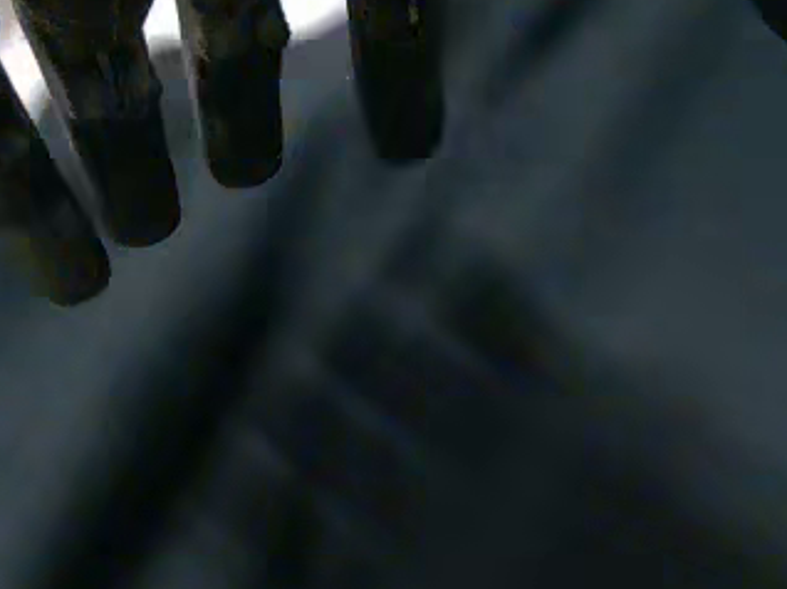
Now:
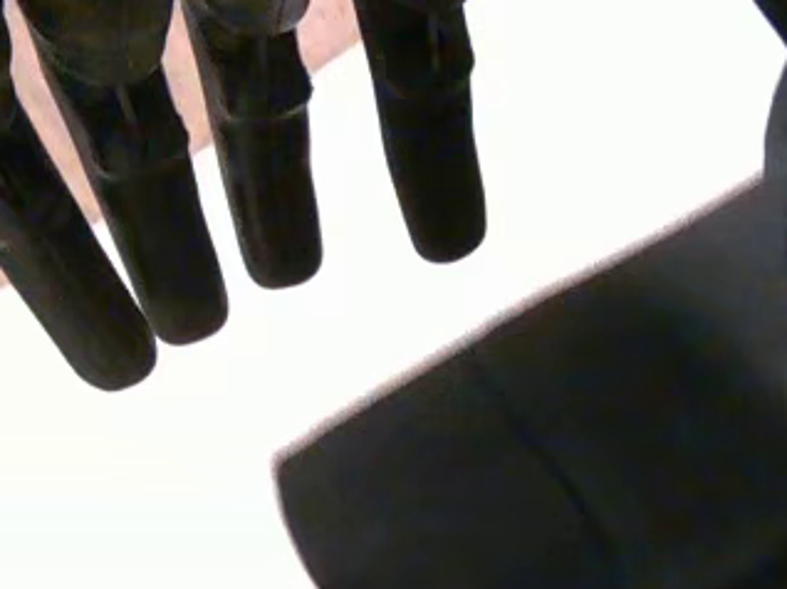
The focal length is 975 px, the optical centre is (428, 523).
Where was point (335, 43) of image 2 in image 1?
out of view
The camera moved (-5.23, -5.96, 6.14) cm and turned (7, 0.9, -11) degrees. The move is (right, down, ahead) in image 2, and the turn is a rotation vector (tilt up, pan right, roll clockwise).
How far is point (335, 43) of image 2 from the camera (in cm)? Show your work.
In image 1: out of view, so can't triangulate
Depth ≈ 70.8 cm
